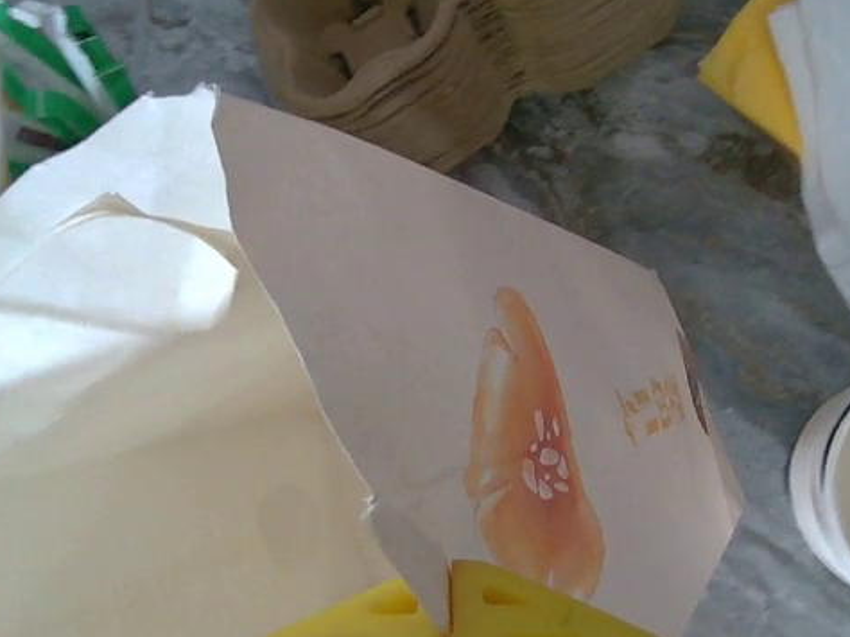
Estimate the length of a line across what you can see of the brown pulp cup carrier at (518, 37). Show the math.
Physical size ≈ 22.0 cm
Edges: (257, 37), (660, 37)
Size in pixels = 660 - 257 = 403 px
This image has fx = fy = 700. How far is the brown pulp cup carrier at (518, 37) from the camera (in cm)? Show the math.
Distance = focal length × physical size / size in pixels = 700 × 22.0 / 403 = 38.2 cm
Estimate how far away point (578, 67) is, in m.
0.389
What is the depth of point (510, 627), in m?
0.073
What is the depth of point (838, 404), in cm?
25.5
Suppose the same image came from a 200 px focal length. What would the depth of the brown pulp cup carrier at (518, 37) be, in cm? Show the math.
Distance = focal length × physical size / size in pixels = 200 × 22.0 / 403 = 10.9 cm
